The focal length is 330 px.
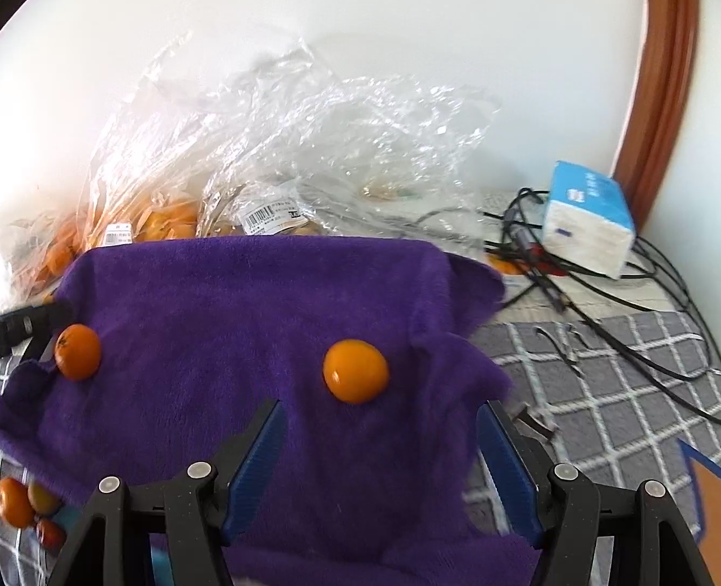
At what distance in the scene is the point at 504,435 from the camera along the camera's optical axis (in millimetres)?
82

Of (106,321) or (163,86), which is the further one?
(106,321)

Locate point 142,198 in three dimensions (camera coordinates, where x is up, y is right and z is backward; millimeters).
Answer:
(104, -232, -288)

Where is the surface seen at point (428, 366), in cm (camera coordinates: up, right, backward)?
(-3.9, 3.6, -17.0)

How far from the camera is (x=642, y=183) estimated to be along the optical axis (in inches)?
12.57

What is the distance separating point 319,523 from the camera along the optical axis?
12.9 cm

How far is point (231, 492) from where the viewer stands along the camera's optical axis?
0.06 m

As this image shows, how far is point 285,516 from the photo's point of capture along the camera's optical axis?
0.13 m

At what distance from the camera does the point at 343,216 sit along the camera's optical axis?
0.864 feet

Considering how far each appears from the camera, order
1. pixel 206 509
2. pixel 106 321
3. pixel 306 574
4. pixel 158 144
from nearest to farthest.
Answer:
pixel 206 509, pixel 306 574, pixel 106 321, pixel 158 144

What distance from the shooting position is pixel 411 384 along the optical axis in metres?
0.18

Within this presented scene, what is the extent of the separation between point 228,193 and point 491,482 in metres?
0.30

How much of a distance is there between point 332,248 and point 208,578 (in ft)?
0.69

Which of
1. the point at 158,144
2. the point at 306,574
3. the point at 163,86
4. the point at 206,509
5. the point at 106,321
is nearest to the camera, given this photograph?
the point at 206,509

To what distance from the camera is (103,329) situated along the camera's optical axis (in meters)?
0.22

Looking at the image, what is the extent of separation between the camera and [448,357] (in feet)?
0.51

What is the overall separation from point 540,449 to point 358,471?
0.331 ft

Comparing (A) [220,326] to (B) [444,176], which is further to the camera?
(B) [444,176]

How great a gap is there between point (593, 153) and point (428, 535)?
47.4 cm

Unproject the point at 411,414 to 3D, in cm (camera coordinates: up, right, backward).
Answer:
(-6.5, 2.7, -16.9)

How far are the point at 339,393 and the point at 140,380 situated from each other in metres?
0.14

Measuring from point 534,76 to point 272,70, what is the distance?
28.4 centimetres
